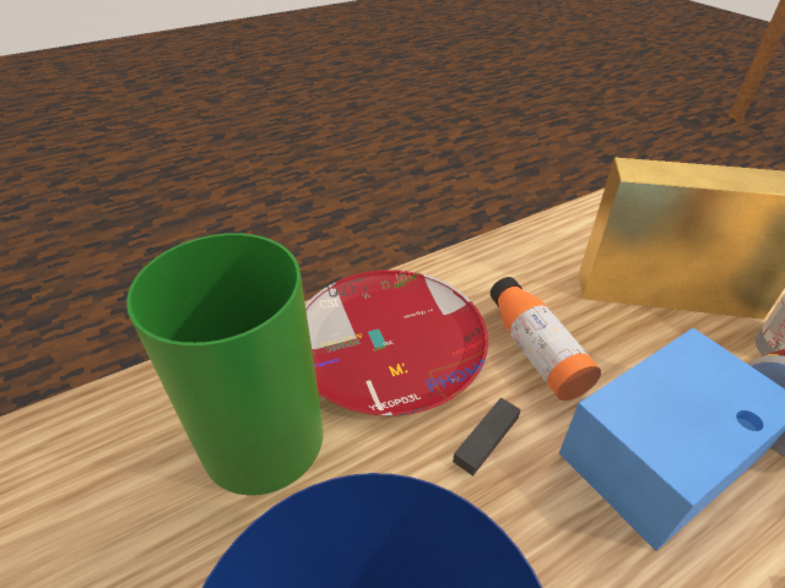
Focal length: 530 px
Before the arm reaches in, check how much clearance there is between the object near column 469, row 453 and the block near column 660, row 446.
~0.041 m
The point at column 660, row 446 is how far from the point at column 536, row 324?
~0.150 m
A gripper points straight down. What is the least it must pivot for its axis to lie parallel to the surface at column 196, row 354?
~0°
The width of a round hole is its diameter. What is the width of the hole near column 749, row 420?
~0.017 m
